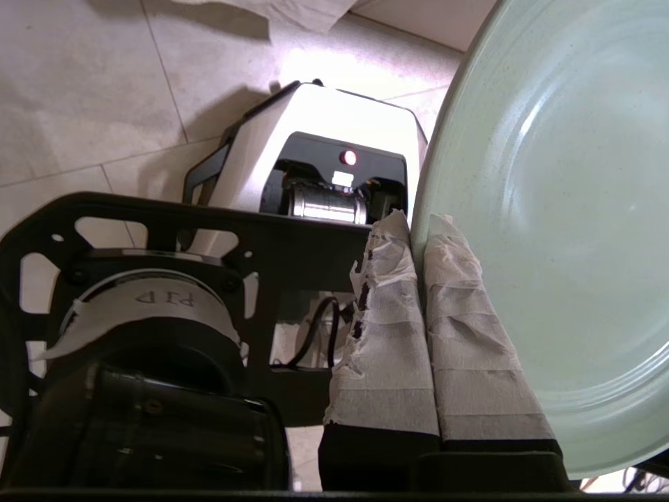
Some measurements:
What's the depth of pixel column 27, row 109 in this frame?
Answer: 92.2cm
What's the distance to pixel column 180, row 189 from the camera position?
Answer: 105.3cm
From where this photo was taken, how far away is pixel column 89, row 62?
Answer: 92.9cm
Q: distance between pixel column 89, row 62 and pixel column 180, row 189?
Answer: 29.3cm
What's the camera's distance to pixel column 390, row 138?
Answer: 92.9cm
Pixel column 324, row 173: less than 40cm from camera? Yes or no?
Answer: no
